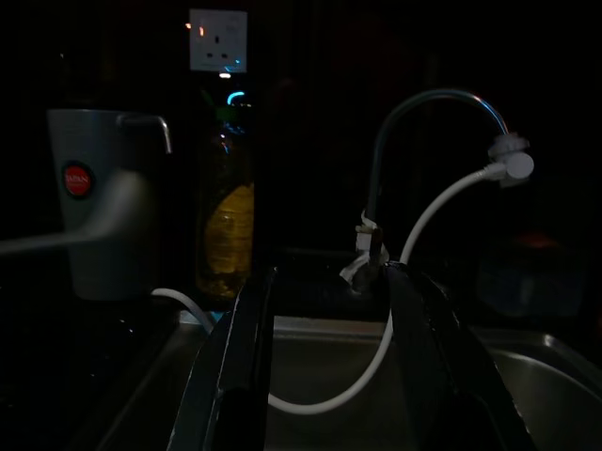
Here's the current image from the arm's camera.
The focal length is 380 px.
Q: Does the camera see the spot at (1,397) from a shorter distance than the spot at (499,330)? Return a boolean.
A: True
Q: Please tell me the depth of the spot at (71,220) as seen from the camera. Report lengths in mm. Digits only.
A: 467
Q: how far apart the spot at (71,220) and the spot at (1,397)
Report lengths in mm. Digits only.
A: 219
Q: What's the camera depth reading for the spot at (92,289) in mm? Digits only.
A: 480
